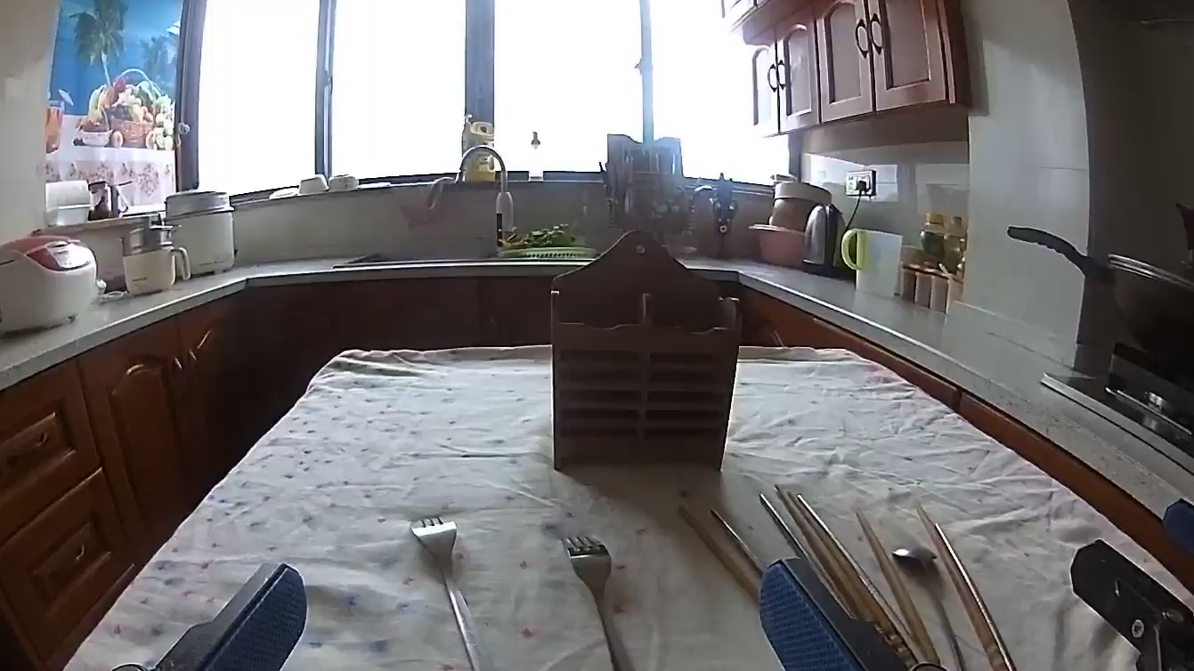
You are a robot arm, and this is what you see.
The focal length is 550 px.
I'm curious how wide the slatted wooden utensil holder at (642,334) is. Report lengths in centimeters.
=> 14.6
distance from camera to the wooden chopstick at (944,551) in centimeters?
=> 29.9
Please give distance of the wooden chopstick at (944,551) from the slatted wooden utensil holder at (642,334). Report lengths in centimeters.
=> 28.4
